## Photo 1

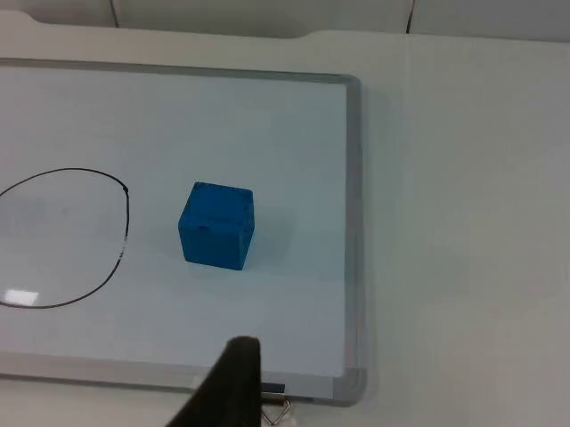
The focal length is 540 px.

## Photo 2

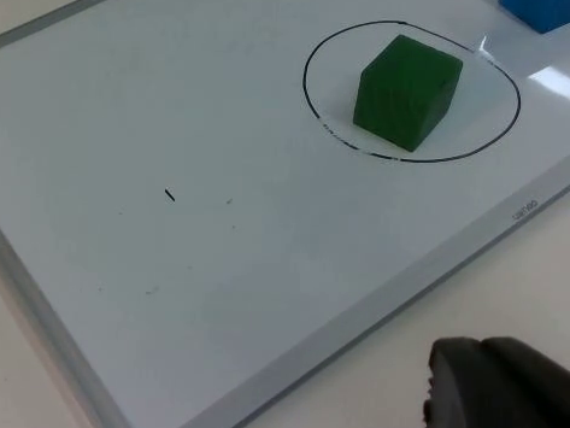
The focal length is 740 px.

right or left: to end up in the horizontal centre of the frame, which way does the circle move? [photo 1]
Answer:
right
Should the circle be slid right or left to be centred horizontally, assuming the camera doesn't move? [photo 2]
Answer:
left
